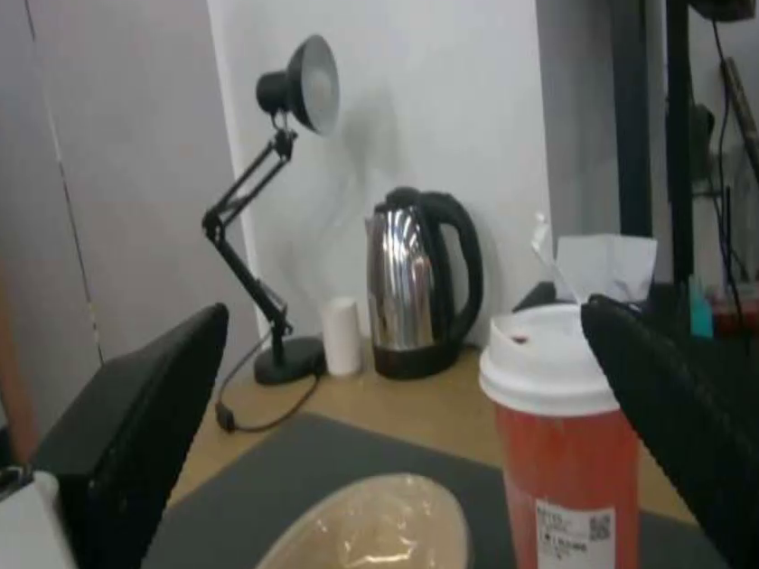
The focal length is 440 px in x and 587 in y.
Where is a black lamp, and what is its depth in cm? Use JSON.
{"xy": [271, 93], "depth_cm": 73.5}
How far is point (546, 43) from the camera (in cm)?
66.3
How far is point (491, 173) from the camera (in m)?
0.733
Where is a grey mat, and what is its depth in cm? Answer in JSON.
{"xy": [330, 467], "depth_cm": 56.3}
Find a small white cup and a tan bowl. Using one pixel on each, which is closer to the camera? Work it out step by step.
Small white cup: pixel (343, 333), depth ≈ 77.2 cm
Tan bowl: pixel (368, 538), depth ≈ 36.7 cm
Depths: 36.7 < 77.2
Closer: tan bowl
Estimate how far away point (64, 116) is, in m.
1.028
